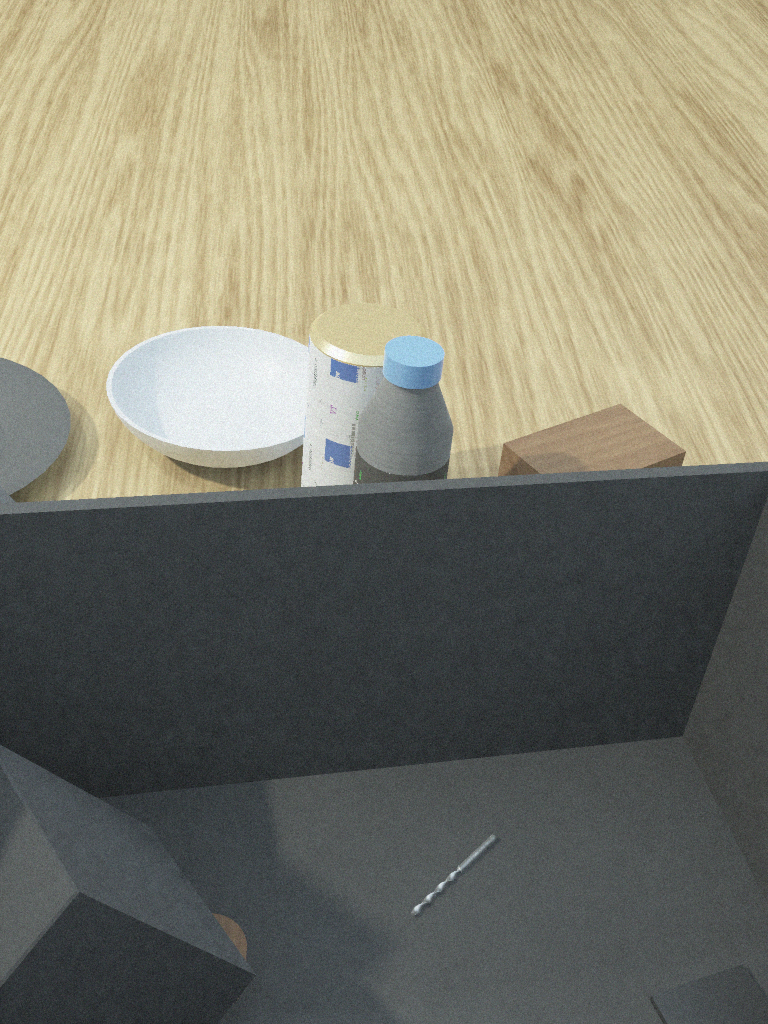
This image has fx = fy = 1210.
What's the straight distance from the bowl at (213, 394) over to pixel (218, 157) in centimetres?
41.6 cm
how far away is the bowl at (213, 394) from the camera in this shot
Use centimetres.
81.4 cm
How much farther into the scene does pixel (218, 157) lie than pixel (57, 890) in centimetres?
77.9 cm
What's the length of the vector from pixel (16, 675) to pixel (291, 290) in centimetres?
52.1 cm
